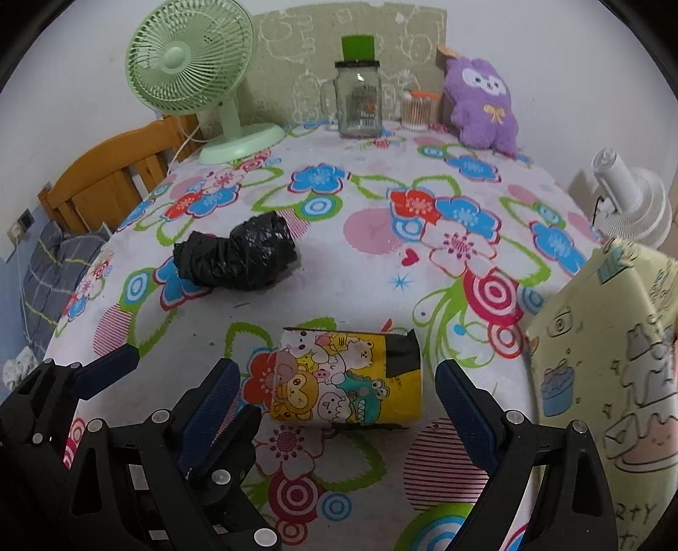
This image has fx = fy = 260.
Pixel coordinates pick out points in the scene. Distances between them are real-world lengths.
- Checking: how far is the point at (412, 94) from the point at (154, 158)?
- About 62.6 centimetres apart.
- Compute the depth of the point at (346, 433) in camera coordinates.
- 12.3 centimetres from the camera.
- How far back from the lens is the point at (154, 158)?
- The camera is 49.1 centimetres from the point at (154, 158).
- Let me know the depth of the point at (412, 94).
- That's 34.5 centimetres.
